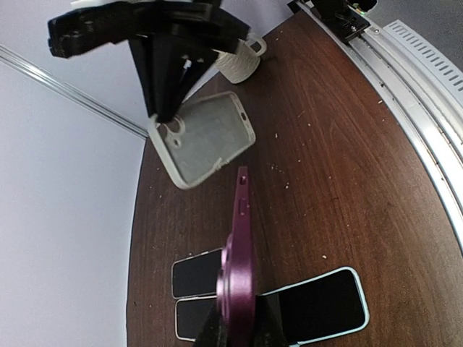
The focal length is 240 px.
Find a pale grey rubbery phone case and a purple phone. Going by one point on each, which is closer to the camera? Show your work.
Pale grey rubbery phone case: at (206, 138), depth ≈ 23.6 cm
Purple phone: at (237, 252), depth ≈ 7.5 cm
Comparison: 7.5 < 23.6
Closer: purple phone
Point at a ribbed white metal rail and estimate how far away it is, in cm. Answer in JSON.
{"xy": [427, 72], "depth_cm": 25.0}
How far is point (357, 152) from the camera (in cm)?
29.8
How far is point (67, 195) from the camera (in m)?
0.59
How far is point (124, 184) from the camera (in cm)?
75.9
